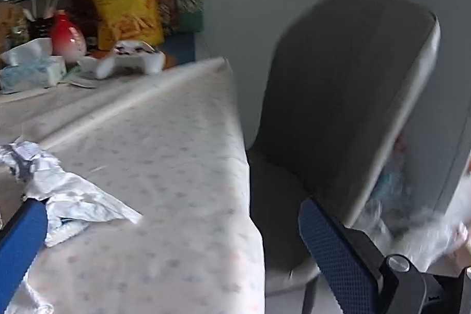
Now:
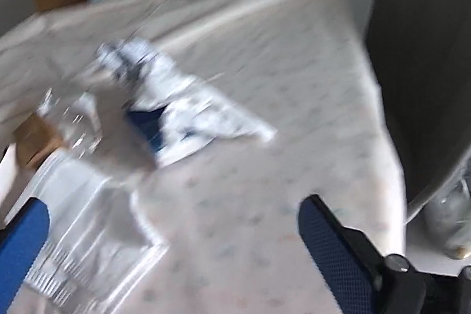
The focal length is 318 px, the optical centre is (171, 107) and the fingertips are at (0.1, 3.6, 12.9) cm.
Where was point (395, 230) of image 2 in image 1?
[247, 290]
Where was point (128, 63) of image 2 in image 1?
[21, 162]
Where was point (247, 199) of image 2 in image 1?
[116, 270]
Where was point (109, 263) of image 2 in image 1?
out of view
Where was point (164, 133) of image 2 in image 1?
[47, 220]
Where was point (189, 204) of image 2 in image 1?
[71, 275]
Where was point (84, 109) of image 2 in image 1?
out of view
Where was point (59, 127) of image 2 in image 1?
out of view
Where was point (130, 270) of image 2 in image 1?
out of view
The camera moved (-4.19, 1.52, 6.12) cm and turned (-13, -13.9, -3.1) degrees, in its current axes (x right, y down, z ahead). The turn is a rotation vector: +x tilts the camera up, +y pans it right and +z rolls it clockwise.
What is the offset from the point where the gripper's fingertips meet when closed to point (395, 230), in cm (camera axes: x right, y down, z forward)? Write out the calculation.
In image 1: (247, 290)
Lens distortion: too large to triangulate
Estimated depth ≈ 16.0 cm
Right of the camera ≈ 14.9 cm
Down from the camera ≈ 8.1 cm
From the fingertips = (right, down, depth) - fingertips = (14.9, 8.1, 16.0) - (0.1, 3.6, 12.9) = (14.8, 4.5, 3.1) cm
If I closed now, would that point be between the fingertips? no
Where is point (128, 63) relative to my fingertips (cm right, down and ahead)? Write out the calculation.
In image 1: (21, 162)
Lens distortion: too large to triangulate
Estimated depth ≈ 26.9 cm
Right of the camera = (x - centre x) × depth / focal length = (128 - 171) × 26.9 / 318 = -3.6 cm
Down from the camera = (y - centre y) × depth / focal length = (63 - 107) × 26.9 / 318 = -3.7 cm
From the fingertips = (right, down, depth) - fingertips = (-3.6, -3.7, 26.9) - (0.1, 3.6, 12.9) = (-3.7, -7.3, 14.0) cm
If I closed now, would that point be between the fingertips? no
